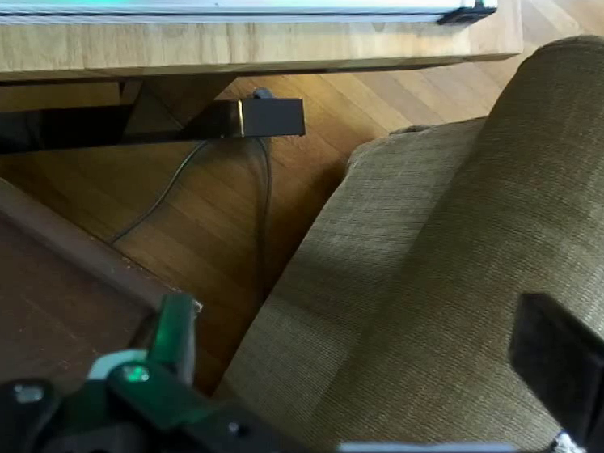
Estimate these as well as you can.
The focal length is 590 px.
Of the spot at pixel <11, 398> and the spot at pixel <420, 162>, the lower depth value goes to the spot at pixel <11, 398>.
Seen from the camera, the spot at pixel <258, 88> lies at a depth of 50.0 inches.
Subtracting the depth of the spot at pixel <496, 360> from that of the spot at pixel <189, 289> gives 24.5 inches.
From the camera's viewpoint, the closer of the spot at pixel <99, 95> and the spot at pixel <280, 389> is the spot at pixel <280, 389>.
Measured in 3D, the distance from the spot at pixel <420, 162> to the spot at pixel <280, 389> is 15.5 inches.
